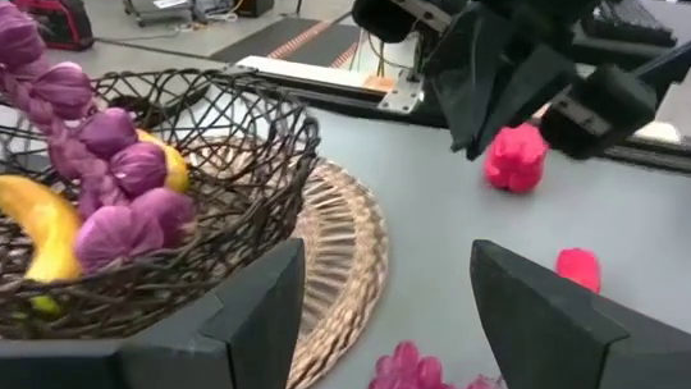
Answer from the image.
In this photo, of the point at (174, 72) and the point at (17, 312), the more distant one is the point at (174, 72).
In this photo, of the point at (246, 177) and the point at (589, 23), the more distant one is the point at (589, 23).
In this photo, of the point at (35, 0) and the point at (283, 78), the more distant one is the point at (35, 0).
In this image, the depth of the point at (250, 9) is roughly 394.8cm.
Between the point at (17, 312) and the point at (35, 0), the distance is 375.8cm.
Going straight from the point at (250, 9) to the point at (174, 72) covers 394.5cm.
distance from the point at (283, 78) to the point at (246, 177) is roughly 31.0cm
